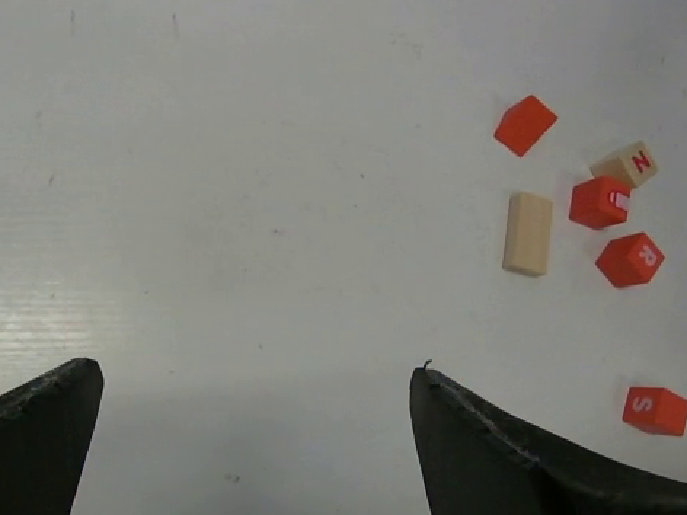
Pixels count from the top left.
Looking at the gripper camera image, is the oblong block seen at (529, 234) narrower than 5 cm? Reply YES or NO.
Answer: YES.
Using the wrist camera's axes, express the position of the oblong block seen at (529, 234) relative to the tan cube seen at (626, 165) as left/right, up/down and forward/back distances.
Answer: Left: 8 cm / down: 6 cm / back: 1 cm.
